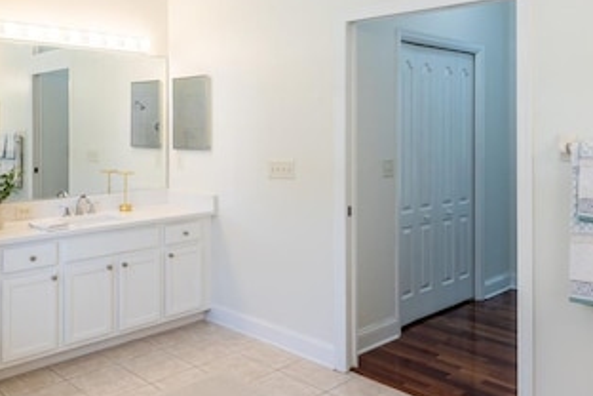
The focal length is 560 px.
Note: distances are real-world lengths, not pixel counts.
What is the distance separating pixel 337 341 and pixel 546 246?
1.32 metres

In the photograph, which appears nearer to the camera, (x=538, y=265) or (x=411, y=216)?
(x=538, y=265)

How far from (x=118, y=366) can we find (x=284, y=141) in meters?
1.76

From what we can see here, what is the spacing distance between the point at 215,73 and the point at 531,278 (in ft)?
7.87

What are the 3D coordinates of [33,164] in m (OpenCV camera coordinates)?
(-1.72, -0.21, 3.43)

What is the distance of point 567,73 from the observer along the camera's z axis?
2.68 m

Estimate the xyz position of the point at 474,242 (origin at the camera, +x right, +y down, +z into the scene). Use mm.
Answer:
(1412, 356, 5109)

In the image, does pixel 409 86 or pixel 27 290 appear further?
pixel 409 86

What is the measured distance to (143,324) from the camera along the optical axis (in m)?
3.75

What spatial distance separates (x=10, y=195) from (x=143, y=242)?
92cm

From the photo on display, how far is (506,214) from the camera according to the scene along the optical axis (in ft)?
17.9

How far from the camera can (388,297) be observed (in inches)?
163

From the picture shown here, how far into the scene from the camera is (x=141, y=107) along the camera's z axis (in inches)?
164

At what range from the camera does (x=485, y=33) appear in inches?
200

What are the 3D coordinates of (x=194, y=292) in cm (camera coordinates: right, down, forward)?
(-76, 69, 410)

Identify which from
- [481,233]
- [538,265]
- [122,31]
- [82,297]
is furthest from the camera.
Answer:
[481,233]

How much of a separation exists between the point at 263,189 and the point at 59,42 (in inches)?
67.8

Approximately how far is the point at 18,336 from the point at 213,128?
1.97 meters

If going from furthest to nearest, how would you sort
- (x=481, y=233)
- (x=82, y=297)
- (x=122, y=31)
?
1. (x=481, y=233)
2. (x=122, y=31)
3. (x=82, y=297)

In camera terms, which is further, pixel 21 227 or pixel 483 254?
pixel 483 254

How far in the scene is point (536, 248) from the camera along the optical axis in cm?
282

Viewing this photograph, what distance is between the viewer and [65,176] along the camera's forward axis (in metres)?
3.67

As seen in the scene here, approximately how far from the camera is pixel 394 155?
411 centimetres
